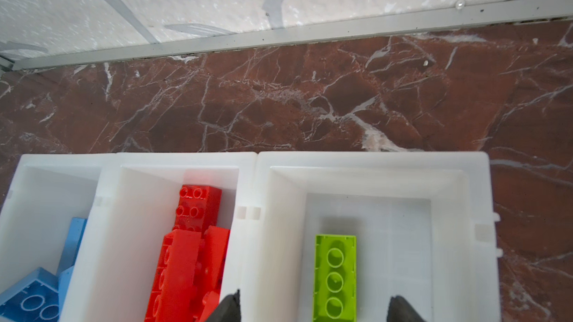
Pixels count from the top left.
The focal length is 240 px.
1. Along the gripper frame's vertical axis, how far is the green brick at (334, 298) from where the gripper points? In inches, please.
2.5 in down
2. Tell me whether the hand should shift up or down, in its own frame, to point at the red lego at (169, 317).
down
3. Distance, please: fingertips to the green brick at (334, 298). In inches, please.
3.2 in
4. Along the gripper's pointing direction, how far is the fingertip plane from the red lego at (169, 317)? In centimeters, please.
4.1 cm
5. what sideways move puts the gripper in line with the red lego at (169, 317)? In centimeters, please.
9.5 cm left
